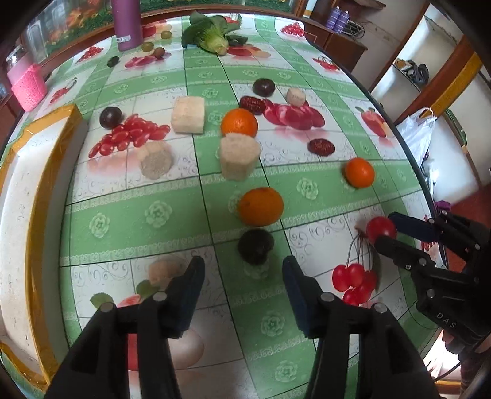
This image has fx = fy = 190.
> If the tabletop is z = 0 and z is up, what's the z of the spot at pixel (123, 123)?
It's 0.0 centimeters up.
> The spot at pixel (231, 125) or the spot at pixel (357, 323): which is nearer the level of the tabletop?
It's the spot at pixel (231, 125).
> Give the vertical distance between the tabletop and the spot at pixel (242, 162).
It's 3.0 centimeters up.
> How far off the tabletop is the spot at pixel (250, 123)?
Its height is 2.7 centimeters.
